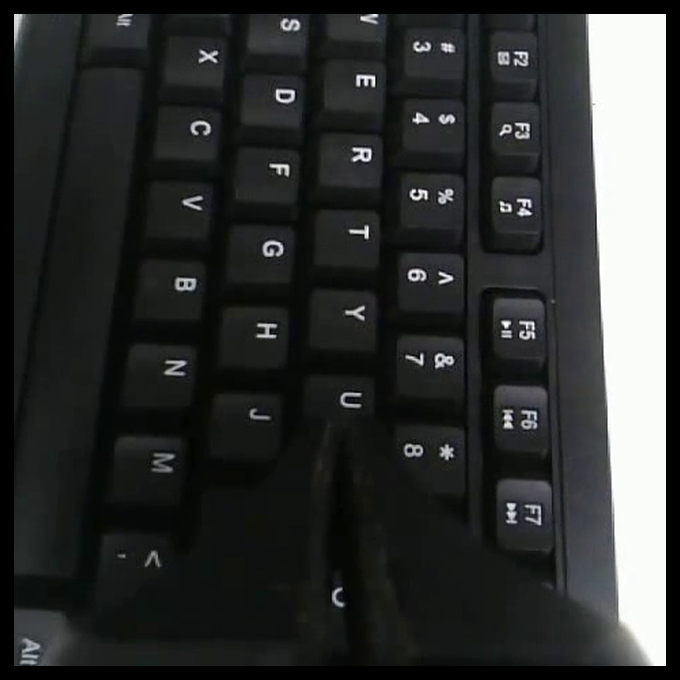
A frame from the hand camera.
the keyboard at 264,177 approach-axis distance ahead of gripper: 5.1 centimetres
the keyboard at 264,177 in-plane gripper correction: Left: 1.6 centimetres and up: 4.9 centimetres
